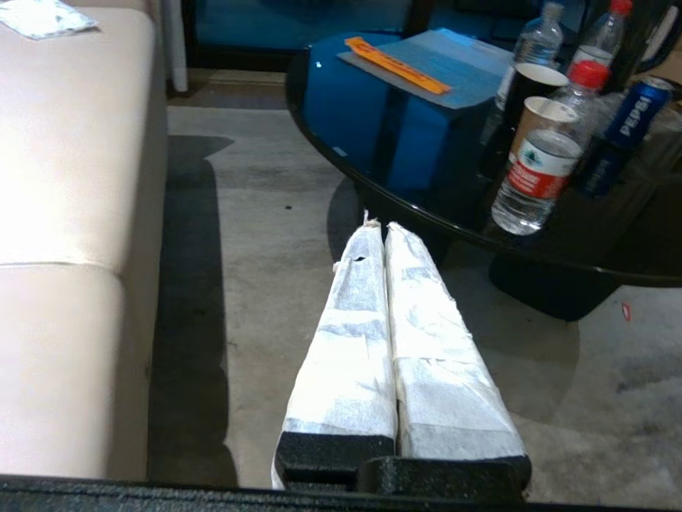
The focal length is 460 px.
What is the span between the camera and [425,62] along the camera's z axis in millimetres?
1047

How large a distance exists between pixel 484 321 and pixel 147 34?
94.8 cm

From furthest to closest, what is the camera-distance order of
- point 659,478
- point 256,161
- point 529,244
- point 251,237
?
point 256,161 → point 251,237 → point 659,478 → point 529,244

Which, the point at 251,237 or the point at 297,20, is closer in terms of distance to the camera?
the point at 251,237

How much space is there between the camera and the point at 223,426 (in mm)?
799

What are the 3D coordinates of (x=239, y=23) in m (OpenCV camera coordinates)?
(-0.408, -0.928, 1.842)

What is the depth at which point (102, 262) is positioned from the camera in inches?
19.11

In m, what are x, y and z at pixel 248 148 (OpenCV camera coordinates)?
(-0.303, -0.346, 1.489)

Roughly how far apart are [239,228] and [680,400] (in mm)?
1079

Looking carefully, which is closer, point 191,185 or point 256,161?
point 191,185

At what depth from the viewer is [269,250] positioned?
1.15 m

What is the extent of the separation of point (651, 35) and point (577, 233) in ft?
1.81

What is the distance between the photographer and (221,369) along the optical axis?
885mm

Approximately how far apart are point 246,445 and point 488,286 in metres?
0.69

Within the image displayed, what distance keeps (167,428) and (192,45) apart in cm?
157.4

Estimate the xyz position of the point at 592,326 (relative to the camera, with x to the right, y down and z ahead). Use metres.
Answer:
(0.599, 0.169, 1.096)

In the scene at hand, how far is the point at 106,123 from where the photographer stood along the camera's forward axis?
0.66 metres

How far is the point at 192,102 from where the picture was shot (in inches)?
66.27

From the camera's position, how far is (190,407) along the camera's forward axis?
81.8cm

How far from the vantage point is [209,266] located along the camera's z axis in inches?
42.61

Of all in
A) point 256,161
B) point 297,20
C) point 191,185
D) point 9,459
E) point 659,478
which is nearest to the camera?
point 9,459

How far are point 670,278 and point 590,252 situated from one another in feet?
0.34

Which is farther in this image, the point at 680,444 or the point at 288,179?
the point at 288,179
